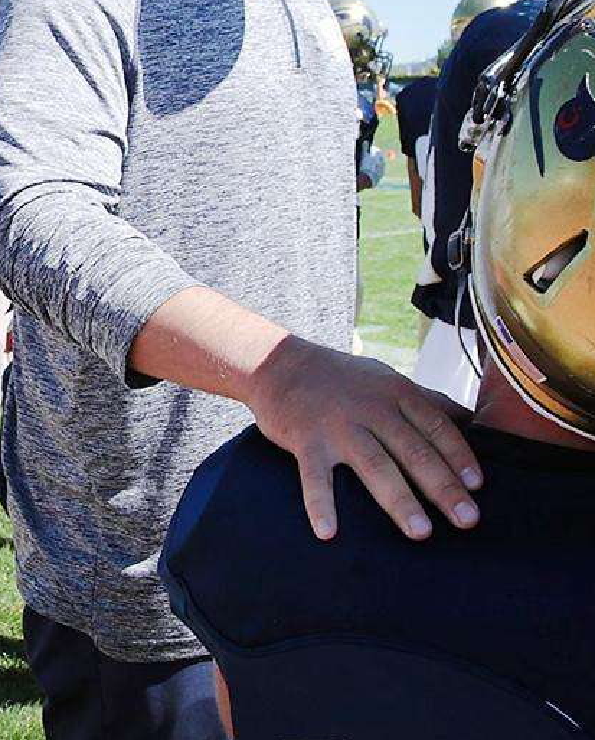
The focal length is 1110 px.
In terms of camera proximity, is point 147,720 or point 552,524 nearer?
point 552,524

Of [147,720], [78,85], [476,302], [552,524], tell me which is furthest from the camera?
[147,720]

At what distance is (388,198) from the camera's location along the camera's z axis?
2438cm

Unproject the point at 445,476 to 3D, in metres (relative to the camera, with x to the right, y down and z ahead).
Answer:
(0.14, 0.10, 1.06)

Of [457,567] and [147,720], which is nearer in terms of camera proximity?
[457,567]

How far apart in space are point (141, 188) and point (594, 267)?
0.97m

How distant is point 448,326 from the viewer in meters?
3.41

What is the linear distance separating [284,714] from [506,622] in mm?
290

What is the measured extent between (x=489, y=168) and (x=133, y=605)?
3.55 feet

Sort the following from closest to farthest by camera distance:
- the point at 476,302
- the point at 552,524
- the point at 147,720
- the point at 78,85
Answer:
the point at 552,524 → the point at 476,302 → the point at 78,85 → the point at 147,720

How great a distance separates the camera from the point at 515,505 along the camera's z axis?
1.06m

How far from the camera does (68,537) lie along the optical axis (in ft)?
6.46

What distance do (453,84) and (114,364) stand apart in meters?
1.67

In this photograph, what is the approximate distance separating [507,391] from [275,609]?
13.9 inches

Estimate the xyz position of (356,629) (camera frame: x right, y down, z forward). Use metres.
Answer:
(0.06, 0.25, 1.09)

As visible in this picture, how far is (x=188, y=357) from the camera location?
51.2 inches

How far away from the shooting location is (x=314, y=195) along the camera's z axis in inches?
81.5

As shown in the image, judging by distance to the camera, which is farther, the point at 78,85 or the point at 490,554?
the point at 78,85

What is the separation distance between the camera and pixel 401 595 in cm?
106

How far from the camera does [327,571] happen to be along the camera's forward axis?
1.10 meters

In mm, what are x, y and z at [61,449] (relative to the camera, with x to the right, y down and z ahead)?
(-405, 134, 1942)

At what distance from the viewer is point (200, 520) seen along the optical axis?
1.20 metres

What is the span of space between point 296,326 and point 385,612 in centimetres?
103
